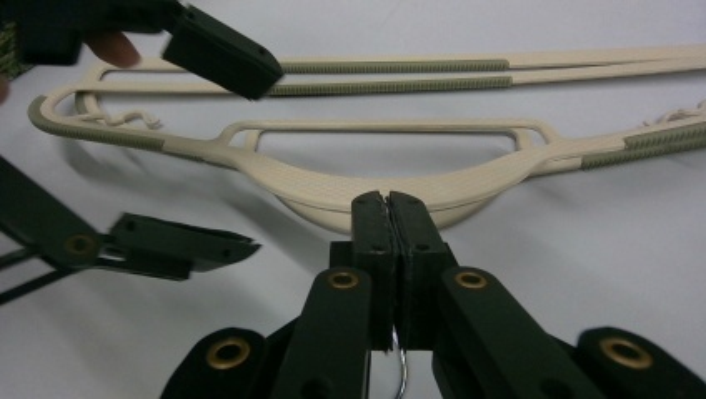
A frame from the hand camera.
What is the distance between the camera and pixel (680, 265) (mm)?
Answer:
around 154 mm
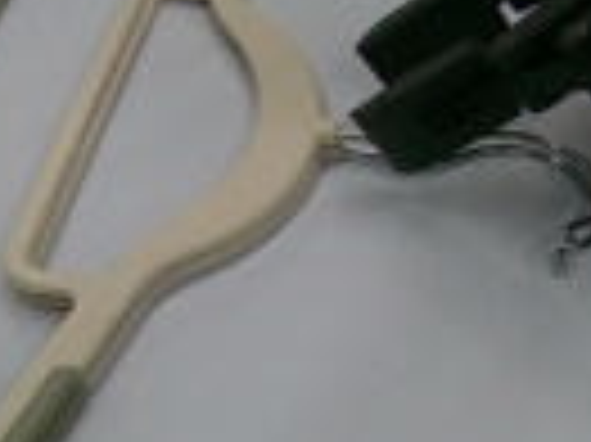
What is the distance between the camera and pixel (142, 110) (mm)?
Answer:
around 297 mm
